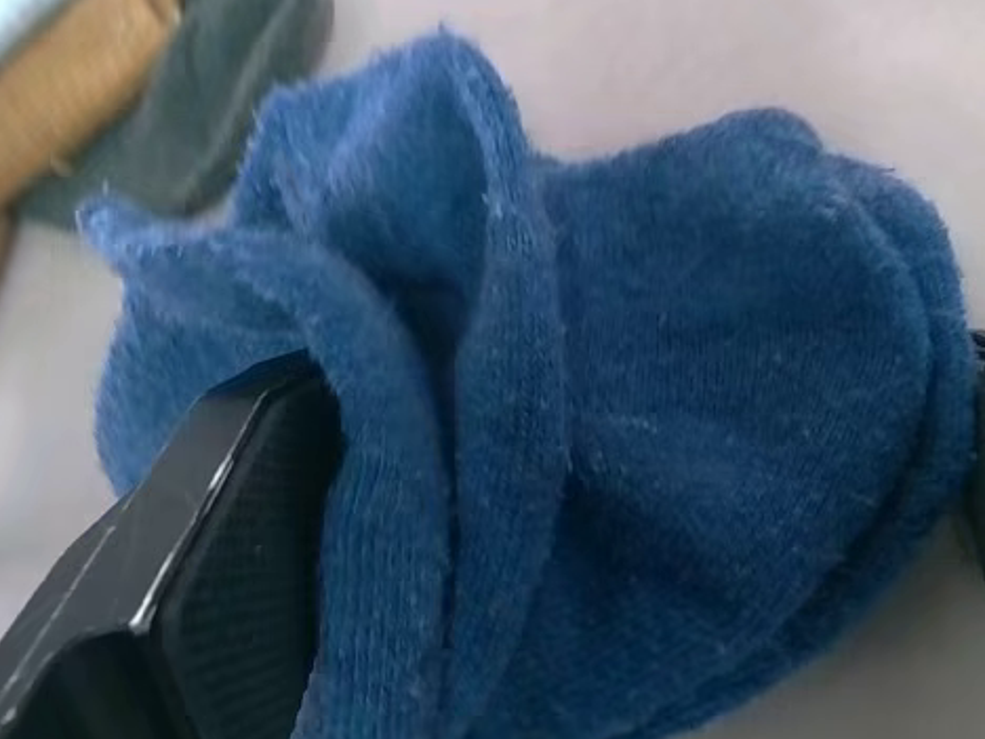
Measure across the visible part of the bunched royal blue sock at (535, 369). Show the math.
Real size ≈ 8.5 cm
Endpoints: (363, 65), (728, 708)
Apparent size = √((728 − 363)² + (708 − 65)²) = 739 px
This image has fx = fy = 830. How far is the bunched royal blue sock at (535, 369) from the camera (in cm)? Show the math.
Distance from the camera = focal length × real size ÷ apparent size = 830 × 8.5 ÷ 739 = 9.5 cm
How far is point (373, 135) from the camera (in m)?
0.093
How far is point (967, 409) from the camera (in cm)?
8.3
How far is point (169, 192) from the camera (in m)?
0.181
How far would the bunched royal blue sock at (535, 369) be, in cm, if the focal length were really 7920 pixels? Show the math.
Distance from the camera = focal length × real size ÷ apparent size = 7920 × 8.5 ÷ 739 = 91.1 cm
